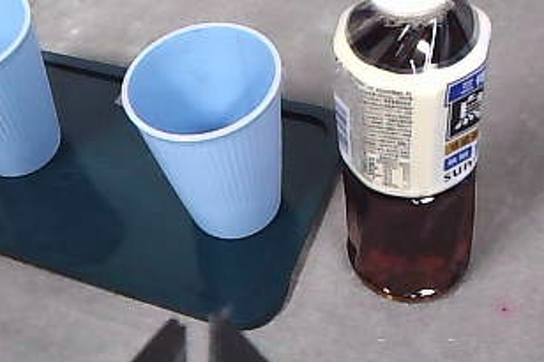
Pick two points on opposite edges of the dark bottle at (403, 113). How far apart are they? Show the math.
True size: about 6.0 cm
Endpoints: (334, 113), (483, 113)
Size in pixels = 483 - 334 = 149 px
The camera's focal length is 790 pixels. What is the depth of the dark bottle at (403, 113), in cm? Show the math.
Depth = focal length * true size / size in pixels = 790 * 6.0 / 149 = 31.8 cm
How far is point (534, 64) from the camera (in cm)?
50.9
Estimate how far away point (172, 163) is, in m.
0.407
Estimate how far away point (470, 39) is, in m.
0.301
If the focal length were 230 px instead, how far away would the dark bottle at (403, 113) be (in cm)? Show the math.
Depth = focal length * true size / size in pixels = 230 * 6.0 / 149 = 9.3 cm
